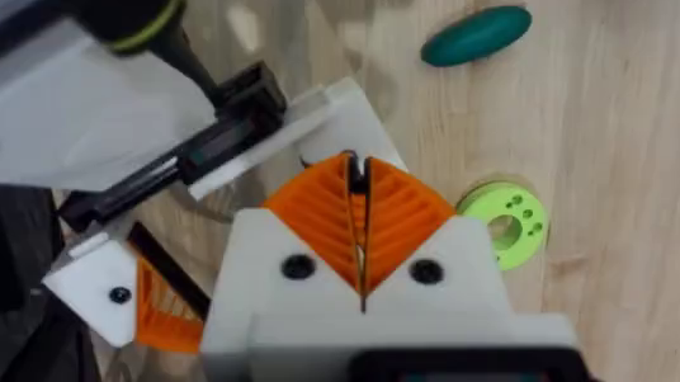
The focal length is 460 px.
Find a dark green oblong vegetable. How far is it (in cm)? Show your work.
Location: (485, 32)
Edge pixels: (425, 60), (529, 13)
Span in pixels = √((529 - 425)² + (60 - 13)²) = 114 px
Physical span ≈ 8.9 cm
Distance = focal length · physical span / span in pixels = 460 · 8.9 / 114 = 35.9 cm
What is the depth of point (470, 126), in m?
0.417
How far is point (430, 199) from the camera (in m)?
0.168
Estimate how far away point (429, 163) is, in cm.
42.3
